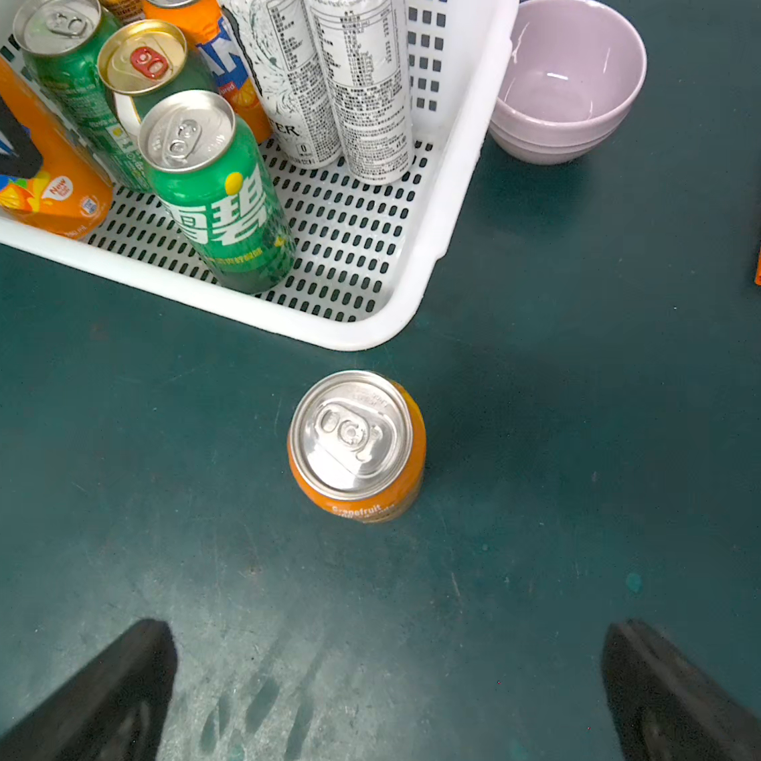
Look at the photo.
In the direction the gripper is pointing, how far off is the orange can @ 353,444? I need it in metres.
approximately 0.106 meters
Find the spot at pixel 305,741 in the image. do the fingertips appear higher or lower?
higher
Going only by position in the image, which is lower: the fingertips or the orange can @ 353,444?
the fingertips
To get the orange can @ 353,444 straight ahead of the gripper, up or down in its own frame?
down
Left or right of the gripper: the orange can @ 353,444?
left
